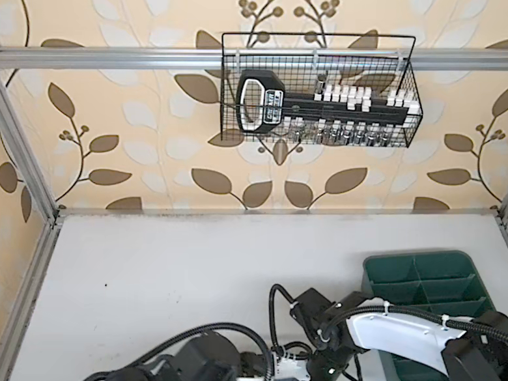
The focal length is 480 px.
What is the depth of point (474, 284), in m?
1.005
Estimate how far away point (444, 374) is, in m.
0.524
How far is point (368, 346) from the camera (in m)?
0.663
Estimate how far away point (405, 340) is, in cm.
59.6
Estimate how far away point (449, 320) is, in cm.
56.0
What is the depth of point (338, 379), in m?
0.822
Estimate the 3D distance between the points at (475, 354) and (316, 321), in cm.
25.6
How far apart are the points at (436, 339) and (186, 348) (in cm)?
28.9
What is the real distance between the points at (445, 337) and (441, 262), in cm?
51.6
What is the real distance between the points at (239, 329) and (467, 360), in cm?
26.8
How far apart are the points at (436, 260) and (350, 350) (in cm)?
44.2
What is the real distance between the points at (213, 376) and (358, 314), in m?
0.232
